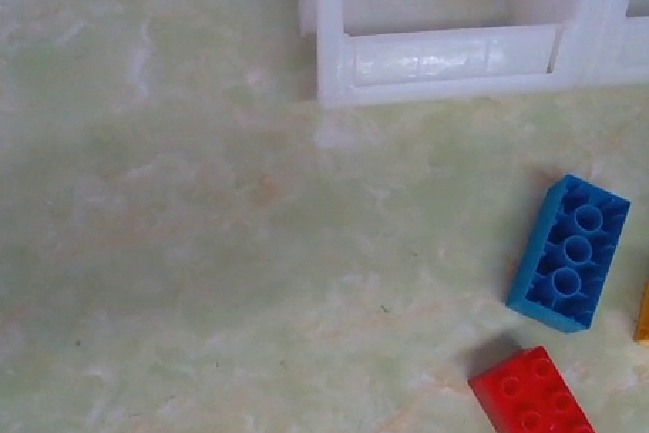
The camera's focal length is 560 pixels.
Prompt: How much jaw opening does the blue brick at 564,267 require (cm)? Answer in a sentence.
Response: The real-world width of the blue brick at 564,267 is close to 3.5 cm.

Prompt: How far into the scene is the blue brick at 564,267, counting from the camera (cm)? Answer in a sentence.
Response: The blue brick at 564,267 lies at roughly 24.4 cm from the camera.

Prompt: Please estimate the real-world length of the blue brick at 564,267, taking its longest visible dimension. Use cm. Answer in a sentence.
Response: At full length, the blue brick at 564,267 measures close to 6.7 cm.

